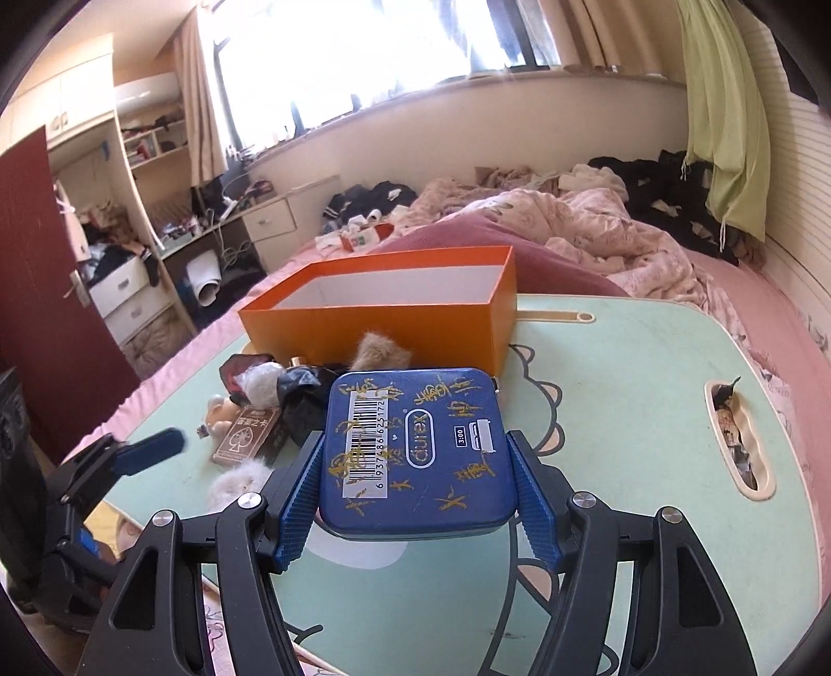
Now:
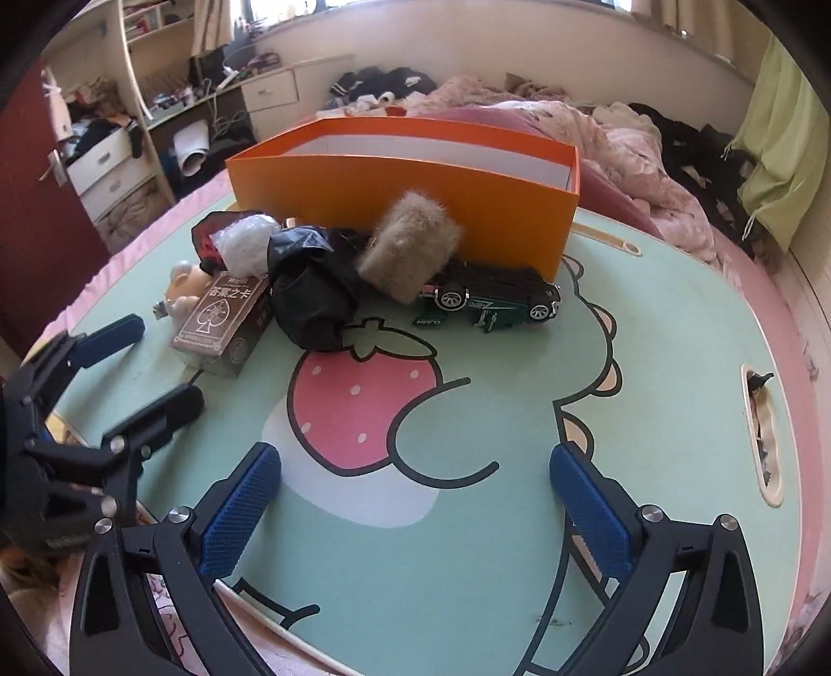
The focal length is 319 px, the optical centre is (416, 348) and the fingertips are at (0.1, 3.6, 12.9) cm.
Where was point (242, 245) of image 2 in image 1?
[260, 386]
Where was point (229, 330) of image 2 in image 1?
[253, 449]
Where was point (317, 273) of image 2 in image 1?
[311, 401]
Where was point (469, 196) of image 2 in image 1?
[416, 323]
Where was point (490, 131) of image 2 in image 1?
[443, 252]
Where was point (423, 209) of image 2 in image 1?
[377, 345]
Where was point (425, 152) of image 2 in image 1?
[391, 285]
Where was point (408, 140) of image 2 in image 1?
[379, 274]
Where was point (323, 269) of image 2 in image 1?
[315, 398]
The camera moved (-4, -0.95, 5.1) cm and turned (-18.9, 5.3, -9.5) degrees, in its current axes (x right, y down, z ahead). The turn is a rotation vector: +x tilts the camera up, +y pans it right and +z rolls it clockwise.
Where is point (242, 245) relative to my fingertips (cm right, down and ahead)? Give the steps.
Match in image 1: (260, 386)
Lens distortion: too large to triangulate
Depth ~ 15.1 cm
Right of the camera ~ -9.6 cm
Down from the camera ~ -5.7 cm
From the fingertips = (right, down, depth) - fingertips = (-9.6, -5.7, 15.1) - (0.1, 3.6, 12.9) = (-9.7, -9.3, 2.2) cm
Between the fingers? no
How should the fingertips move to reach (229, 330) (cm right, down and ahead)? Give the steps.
Match in image 1: (253, 449)
Lens distortion: too large to triangulate
Depth ~ 14.1 cm
Right of the camera ~ -9.4 cm
Down from the camera ~ -0.9 cm
From the fingertips = (right, down, depth) - fingertips = (-9.4, -0.9, 14.1) - (0.1, 3.6, 12.9) = (-9.5, -4.5, 1.2) cm
Between the fingers? no
